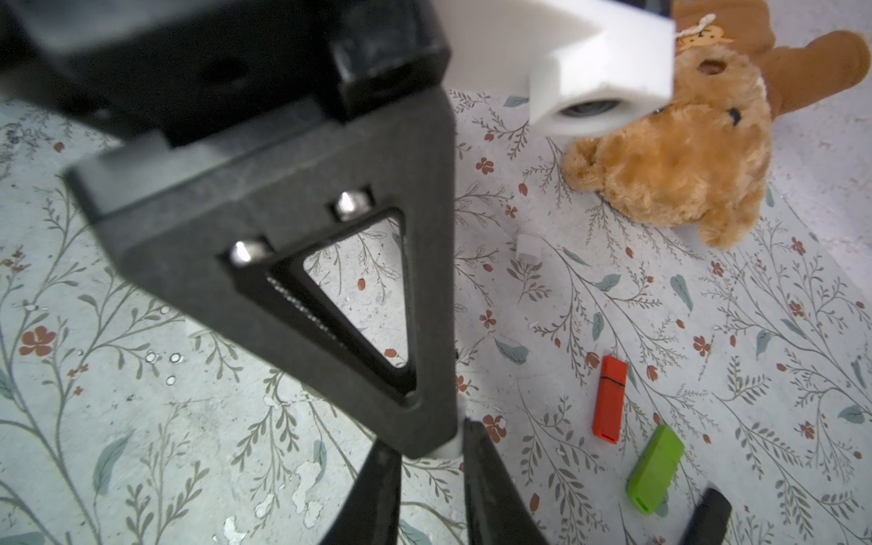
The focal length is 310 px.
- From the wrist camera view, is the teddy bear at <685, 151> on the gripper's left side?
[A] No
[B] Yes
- A
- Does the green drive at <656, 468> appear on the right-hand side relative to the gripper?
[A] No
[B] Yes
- B
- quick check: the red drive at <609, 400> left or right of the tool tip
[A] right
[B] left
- A
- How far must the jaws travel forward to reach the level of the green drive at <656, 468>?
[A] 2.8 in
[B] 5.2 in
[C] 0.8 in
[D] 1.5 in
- A
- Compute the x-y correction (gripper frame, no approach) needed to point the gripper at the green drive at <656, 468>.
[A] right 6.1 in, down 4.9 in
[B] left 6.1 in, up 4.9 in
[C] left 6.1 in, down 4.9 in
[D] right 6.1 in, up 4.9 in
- A
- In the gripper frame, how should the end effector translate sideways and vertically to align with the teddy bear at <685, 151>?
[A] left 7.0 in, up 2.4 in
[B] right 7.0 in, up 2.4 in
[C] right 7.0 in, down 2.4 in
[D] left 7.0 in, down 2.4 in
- B
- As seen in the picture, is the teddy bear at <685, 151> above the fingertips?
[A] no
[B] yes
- B
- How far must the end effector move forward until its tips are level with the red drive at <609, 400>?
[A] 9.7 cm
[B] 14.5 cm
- A
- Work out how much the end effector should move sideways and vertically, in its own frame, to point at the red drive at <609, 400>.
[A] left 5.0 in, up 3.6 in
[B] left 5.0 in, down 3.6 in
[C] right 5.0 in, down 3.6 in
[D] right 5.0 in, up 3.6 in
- C
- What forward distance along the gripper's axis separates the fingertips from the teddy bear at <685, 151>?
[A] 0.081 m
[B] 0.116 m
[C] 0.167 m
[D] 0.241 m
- C
